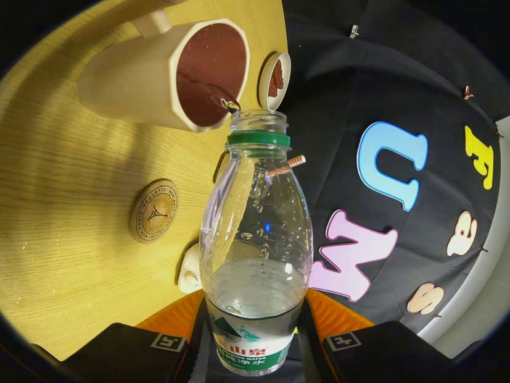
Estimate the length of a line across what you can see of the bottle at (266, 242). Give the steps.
Real size: about 5.4 cm
Edges: (200, 242), (312, 242)
Size in pixels = 312 - 200 = 112 px
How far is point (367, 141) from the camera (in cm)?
59.2
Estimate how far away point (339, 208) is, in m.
0.615
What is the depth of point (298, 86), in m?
0.646
